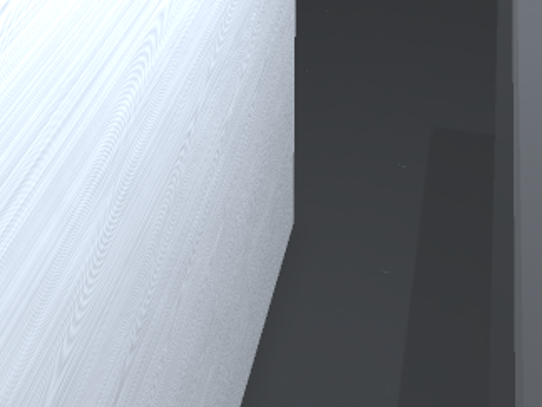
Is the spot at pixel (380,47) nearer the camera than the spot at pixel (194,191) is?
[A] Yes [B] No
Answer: B
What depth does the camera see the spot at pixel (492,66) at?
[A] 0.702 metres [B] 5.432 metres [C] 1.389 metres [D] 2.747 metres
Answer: C
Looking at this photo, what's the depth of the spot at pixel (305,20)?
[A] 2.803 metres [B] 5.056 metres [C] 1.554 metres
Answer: C
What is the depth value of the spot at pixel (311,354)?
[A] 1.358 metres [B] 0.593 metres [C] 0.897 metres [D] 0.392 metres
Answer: C
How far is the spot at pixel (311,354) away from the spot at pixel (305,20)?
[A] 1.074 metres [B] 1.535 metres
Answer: A
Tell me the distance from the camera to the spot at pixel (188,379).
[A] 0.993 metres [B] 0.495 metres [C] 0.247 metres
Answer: B
